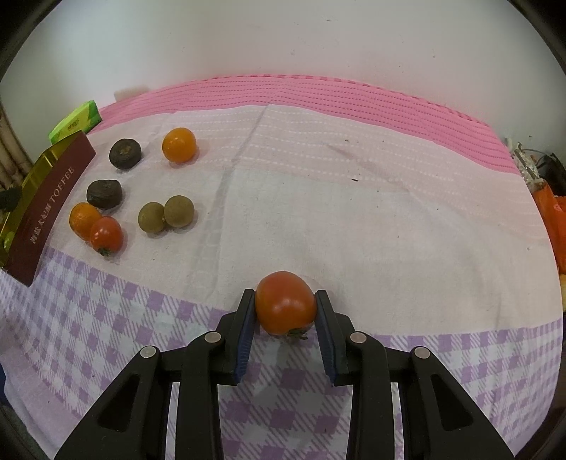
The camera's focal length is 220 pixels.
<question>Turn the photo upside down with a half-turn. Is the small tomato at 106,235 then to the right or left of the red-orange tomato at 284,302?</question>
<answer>right</answer>
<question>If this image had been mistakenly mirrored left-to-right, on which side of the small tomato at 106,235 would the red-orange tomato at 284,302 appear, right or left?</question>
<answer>left</answer>
